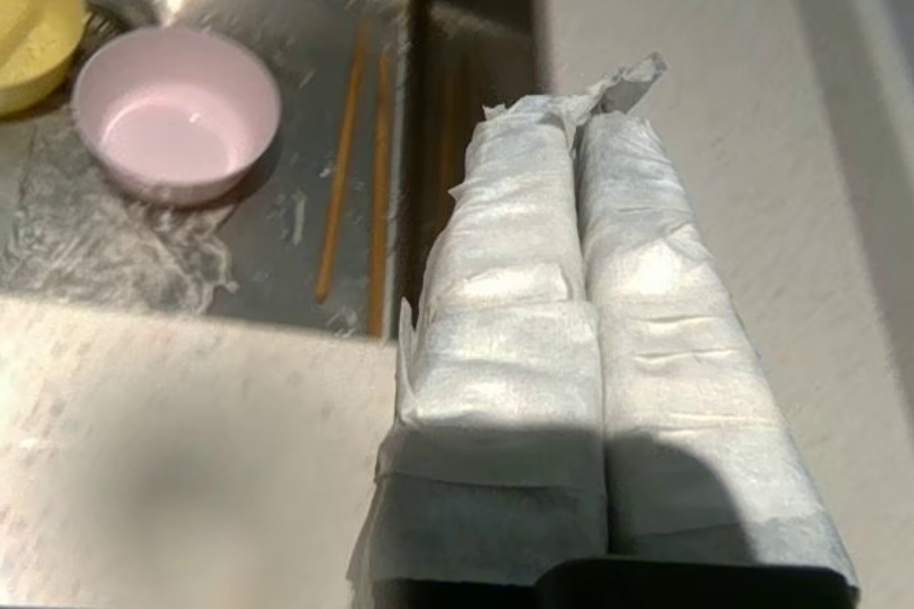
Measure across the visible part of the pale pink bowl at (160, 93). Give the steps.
Physical size: about 11.9 cm
Edges: (109, 42), (241, 175)
Size in the image = sqrt((241 - 109)^2 + (175 - 42)^2) = 187 px
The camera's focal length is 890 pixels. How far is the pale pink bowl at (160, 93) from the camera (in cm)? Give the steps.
Depth = focal length * physical size / size in the image = 890 * 11.9 / 187 = 56.6 cm
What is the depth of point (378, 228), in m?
0.609
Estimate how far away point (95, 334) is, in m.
0.294
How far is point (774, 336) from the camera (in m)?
0.373
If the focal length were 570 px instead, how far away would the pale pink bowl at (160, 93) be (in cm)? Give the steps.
Depth = focal length * physical size / size in the image = 570 * 11.9 / 187 = 36.3 cm
